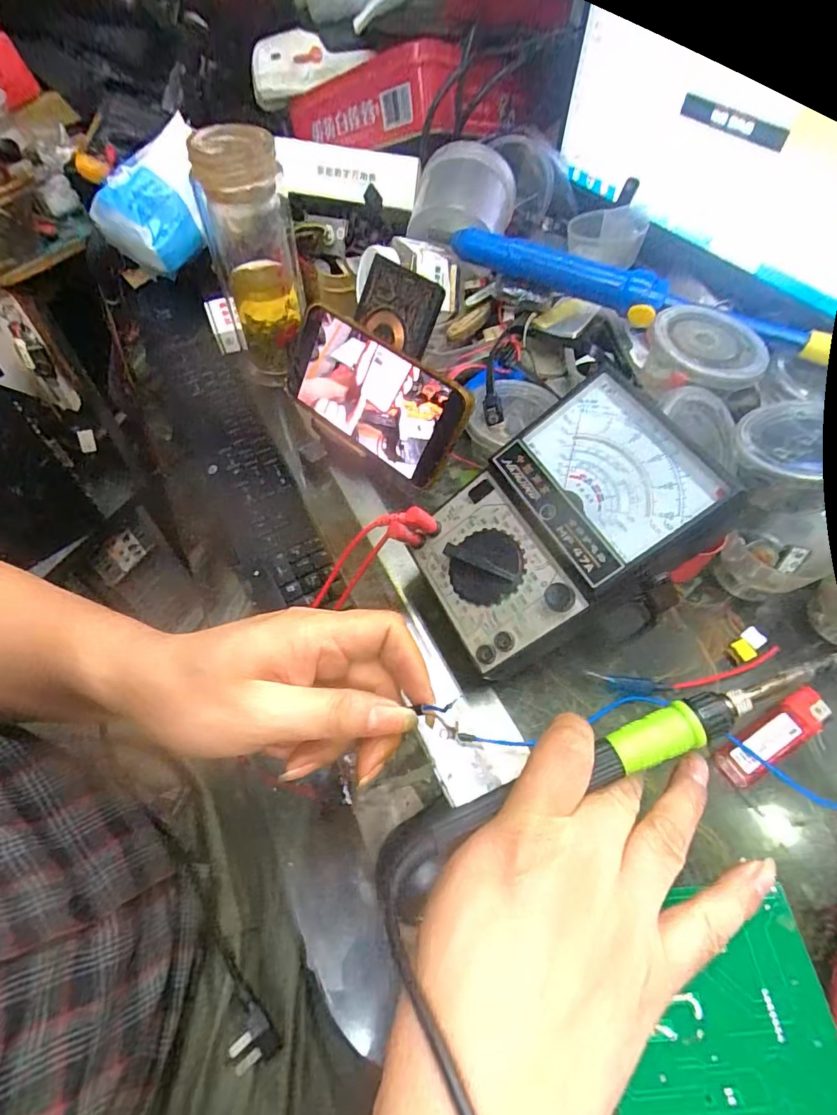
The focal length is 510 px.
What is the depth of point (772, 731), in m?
0.293
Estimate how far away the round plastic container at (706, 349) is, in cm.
35.8
